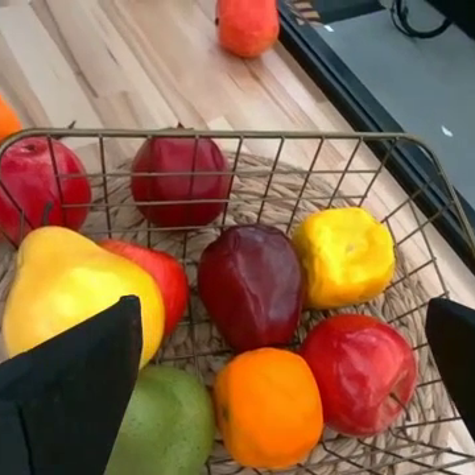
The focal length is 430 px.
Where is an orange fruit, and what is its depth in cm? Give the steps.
Location: (268, 401)
Endpoints: (218, 419), (319, 399)
Size in pixels = √((319 - 218)² + (419 - 399)²) = 103 px
Real size ≈ 6.4 cm
Distance from the camera = focal length · real size / size in pixels = 430 · 6.4 / 103 = 26.7 cm
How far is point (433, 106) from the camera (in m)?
1.806
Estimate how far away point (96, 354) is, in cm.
7.8
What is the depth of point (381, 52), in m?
1.903
